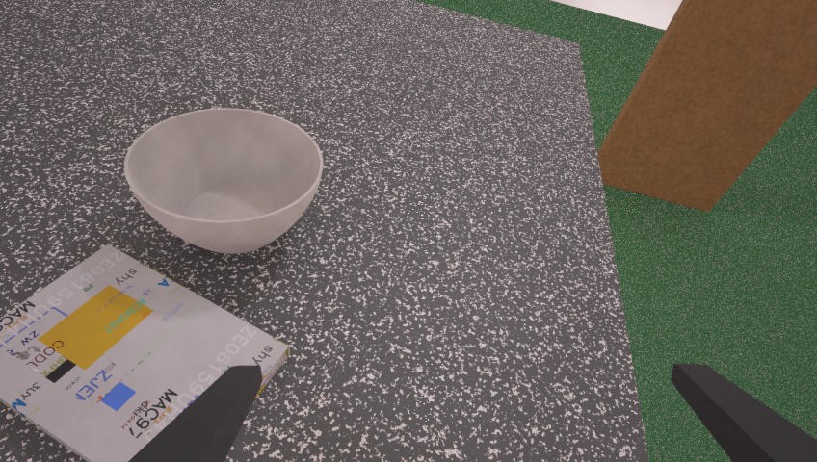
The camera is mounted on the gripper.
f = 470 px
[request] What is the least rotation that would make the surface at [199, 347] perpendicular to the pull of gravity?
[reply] 0°
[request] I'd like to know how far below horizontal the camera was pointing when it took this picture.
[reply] 44°
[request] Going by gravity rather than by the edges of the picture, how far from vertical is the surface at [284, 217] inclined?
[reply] 11°
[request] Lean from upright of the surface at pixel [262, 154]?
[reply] 27°
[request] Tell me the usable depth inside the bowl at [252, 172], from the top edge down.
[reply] 7 cm
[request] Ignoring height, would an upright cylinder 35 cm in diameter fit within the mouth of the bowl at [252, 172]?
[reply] No
